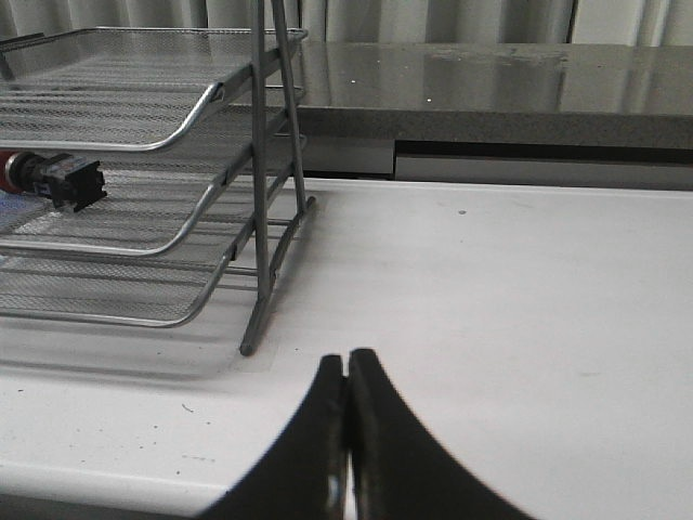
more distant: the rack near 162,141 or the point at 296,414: the rack near 162,141
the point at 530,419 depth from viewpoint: 33.8 cm
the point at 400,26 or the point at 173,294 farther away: the point at 400,26
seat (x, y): not in view
